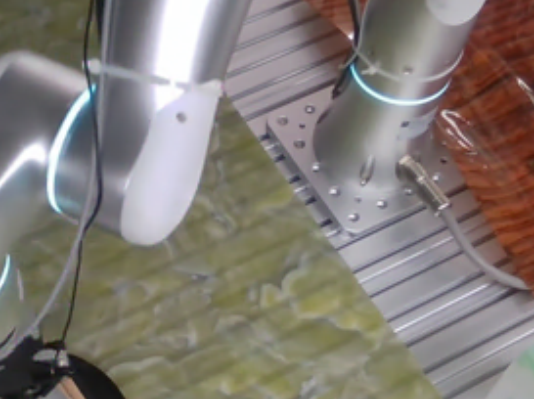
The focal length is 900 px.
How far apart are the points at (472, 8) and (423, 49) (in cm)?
6.5
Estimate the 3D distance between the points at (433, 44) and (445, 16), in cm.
4.2
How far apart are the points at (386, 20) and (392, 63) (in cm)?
5.4
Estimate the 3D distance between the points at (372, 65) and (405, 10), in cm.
9.6
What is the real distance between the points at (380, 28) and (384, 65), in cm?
4.7
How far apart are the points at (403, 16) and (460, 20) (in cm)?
6.1
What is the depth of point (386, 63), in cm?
104.1
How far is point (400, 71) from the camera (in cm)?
104.0
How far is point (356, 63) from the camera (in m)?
1.089
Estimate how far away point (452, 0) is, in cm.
93.5
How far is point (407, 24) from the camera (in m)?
0.982
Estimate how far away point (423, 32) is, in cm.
98.3
